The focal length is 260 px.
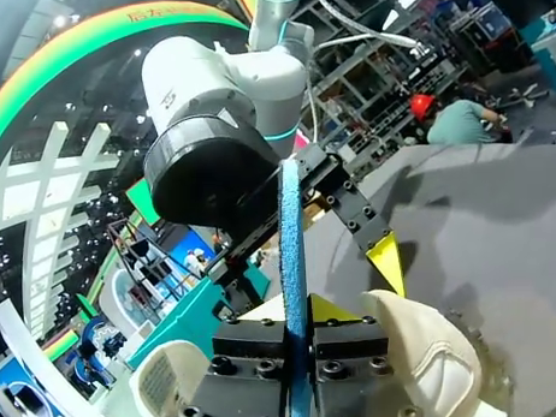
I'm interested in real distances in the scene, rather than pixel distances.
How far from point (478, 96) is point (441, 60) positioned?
1.829 feet

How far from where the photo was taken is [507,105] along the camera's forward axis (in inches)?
66.13

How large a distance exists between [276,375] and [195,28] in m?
5.52

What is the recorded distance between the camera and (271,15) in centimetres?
42.3

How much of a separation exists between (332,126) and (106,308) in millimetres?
6505

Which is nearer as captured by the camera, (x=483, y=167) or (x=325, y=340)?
(x=325, y=340)

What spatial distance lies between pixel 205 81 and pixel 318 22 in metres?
2.42

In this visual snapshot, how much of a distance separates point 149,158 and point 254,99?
0.18 meters

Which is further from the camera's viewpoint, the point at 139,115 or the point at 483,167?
the point at 139,115

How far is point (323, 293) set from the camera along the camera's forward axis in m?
0.42

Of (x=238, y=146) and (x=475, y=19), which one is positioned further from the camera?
(x=475, y=19)

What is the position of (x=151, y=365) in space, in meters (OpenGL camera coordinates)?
(-0.075, -0.088, -0.111)

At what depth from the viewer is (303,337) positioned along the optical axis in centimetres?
8.3

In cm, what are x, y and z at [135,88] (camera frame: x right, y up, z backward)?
(-336.8, 267.7, -471.7)

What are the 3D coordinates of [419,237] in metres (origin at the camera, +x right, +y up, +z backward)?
(0.197, -0.042, -0.318)

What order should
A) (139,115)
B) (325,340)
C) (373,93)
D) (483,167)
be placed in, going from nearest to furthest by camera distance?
(325,340), (483,167), (373,93), (139,115)

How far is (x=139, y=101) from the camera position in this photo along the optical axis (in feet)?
16.94

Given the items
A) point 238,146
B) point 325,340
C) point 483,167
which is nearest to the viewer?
point 325,340

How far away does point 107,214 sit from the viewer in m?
6.62

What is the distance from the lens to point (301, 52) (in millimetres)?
502

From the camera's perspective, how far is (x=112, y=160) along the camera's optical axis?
224.54 inches

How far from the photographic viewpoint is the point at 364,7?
5.859 feet

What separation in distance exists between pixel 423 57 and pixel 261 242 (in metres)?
2.85
